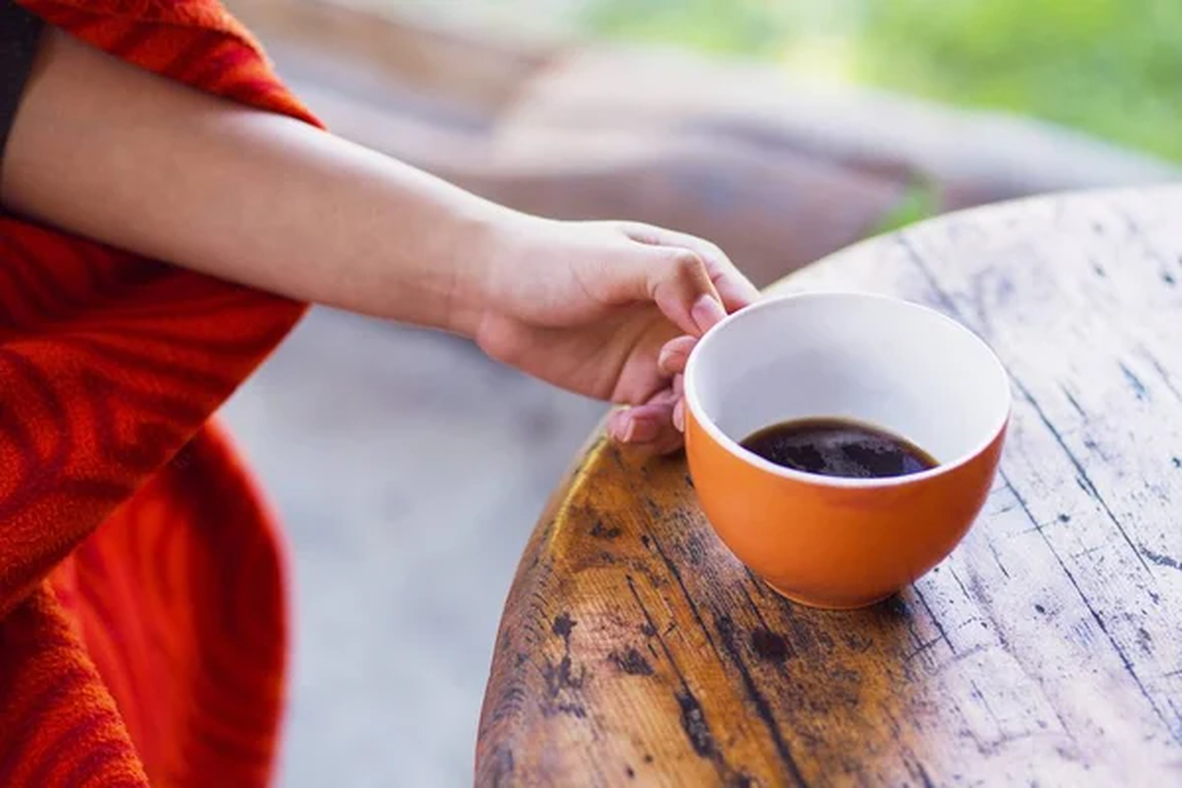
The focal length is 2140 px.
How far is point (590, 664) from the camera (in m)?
0.68
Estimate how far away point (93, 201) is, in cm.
79.5
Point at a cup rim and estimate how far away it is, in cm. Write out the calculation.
Position in the image: (818, 477)
Endpoints: (684, 379), (1011, 414)
Span in pixels = √((1011 - 684)² + (414 - 379)²) = 329 px
True span ≈ 10.4 cm
Distance = focal length · true span / span in pixels = 2140 · 10.4 / 329 = 67.6 cm
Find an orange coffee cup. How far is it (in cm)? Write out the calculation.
Position in the image: (848, 385)
Endpoints: (690, 471), (1009, 404)
Span in pixels = √((1009 - 690)² + (471 - 404)²) = 326 px
True span ≈ 10.5 cm
Distance = focal length · true span / span in pixels = 2140 · 10.5 / 326 = 68.9 cm
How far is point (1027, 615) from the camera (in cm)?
68.8
